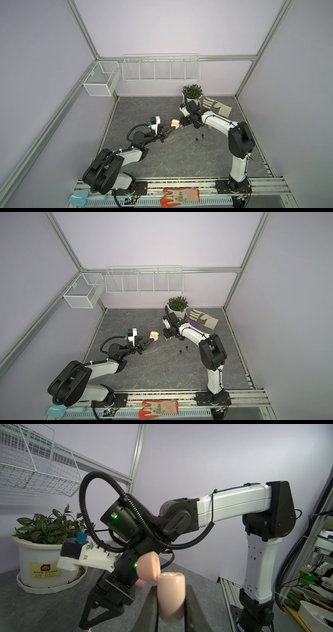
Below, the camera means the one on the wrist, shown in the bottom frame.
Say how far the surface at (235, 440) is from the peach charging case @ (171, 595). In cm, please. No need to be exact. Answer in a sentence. Between the surface at (235, 440) and the peach charging case @ (171, 595), the distance is 81 centimeters.
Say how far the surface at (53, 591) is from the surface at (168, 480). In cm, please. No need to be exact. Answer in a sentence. Between the surface at (53, 591) and the surface at (168, 480), the distance is 70 centimeters.
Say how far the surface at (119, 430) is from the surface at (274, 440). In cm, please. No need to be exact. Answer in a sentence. Between the surface at (119, 430) and the surface at (274, 440), the distance is 79 centimeters.
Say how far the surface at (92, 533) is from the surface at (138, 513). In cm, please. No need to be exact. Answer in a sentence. Between the surface at (92, 533) and the surface at (138, 513), the distance is 8 centimeters.
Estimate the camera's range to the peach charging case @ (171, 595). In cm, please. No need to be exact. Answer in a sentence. From where the picture was taken, the peach charging case @ (171, 595) is about 8 centimeters away.
